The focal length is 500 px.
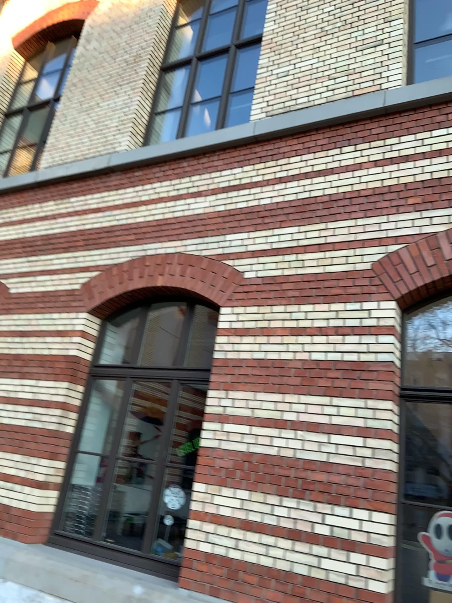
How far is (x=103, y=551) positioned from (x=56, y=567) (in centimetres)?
42

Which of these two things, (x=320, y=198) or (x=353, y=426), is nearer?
(x=353, y=426)

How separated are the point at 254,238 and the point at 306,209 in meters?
0.55

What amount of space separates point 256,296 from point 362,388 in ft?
4.09

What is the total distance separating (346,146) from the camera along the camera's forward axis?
4668 millimetres

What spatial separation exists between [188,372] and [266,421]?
1.06 meters

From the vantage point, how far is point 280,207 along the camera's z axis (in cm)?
478

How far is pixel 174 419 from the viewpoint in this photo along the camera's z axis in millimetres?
4707

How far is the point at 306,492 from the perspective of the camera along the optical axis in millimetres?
3691

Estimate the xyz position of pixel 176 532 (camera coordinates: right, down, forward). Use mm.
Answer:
(-404, 1971, 4172)

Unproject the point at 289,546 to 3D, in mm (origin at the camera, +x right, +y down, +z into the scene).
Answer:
(462, 1804, 3604)

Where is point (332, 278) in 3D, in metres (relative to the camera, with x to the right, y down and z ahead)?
(0.90, -0.15, 4.25)

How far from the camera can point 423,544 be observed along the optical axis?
12.1 feet

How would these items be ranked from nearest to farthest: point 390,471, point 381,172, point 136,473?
point 390,471 < point 381,172 < point 136,473

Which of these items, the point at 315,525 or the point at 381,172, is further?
the point at 381,172

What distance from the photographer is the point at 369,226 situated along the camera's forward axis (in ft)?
13.9

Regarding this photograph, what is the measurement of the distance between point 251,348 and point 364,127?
2.31 meters

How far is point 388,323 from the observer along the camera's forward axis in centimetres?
392

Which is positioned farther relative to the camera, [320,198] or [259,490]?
[320,198]

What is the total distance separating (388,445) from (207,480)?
147 centimetres

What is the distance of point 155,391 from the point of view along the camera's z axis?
496 centimetres

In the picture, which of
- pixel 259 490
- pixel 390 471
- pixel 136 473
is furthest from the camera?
pixel 136 473

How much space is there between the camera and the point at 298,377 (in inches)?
159
